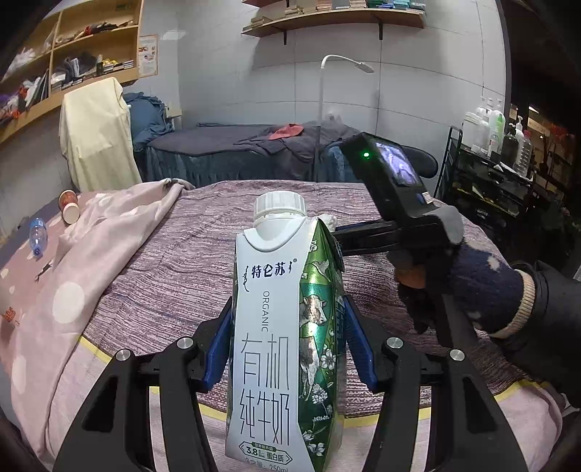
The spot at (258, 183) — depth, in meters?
About 0.502 metres.
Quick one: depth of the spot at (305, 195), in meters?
About 0.440 metres.
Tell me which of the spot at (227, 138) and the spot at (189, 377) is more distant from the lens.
The spot at (227, 138).
